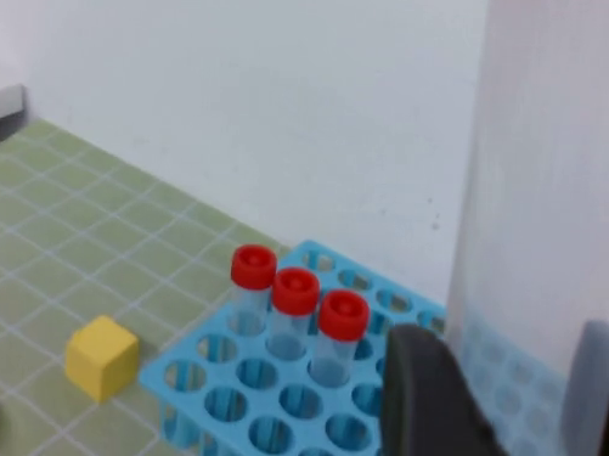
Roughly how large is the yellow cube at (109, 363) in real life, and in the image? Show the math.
Real span ≈ 5.5 cm
Edge pixels: (73, 335), (132, 381)
Span in the image = √((132 - 73)² + (381 - 335)²) = 75 px
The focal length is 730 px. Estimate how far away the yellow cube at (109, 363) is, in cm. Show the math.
Depth = focal length · real span / span in the image = 730 · 5.5 / 75 = 53.5 cm
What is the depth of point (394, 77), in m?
0.512
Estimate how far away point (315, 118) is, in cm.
57.1
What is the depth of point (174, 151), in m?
0.688
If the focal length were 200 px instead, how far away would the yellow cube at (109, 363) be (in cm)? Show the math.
Depth = focal length · real span / span in the image = 200 · 5.5 / 75 = 14.7 cm
